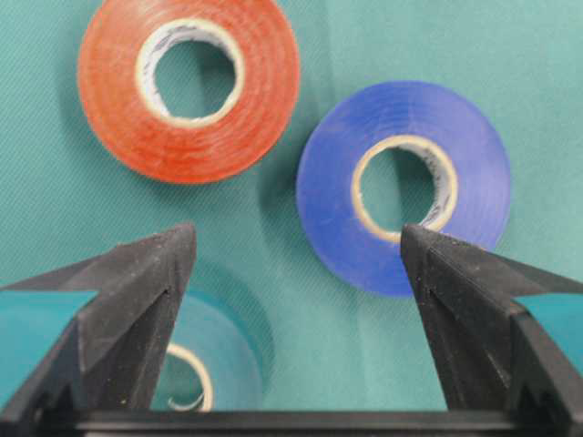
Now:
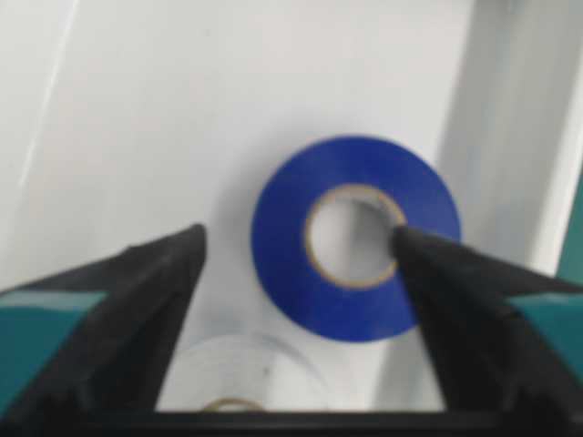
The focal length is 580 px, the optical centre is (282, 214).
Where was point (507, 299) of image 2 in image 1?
on the gripper
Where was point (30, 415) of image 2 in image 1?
on the gripper
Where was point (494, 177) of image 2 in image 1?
out of view
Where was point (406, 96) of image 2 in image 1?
out of view
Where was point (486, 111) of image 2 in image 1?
out of view
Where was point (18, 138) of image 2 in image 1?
out of view
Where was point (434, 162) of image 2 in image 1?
out of view
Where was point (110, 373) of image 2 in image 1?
on the gripper
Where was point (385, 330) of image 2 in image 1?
out of view
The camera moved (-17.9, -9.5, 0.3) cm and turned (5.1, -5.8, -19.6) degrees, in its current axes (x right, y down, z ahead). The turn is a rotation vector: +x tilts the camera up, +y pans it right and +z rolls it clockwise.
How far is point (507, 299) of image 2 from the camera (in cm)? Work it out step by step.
In image 1: it moves with the camera, so can't triangulate
Estimated depth ≈ 10.2 cm
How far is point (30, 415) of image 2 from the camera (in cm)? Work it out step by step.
In image 1: it moves with the camera, so can't triangulate
Estimated depth ≈ 8.7 cm
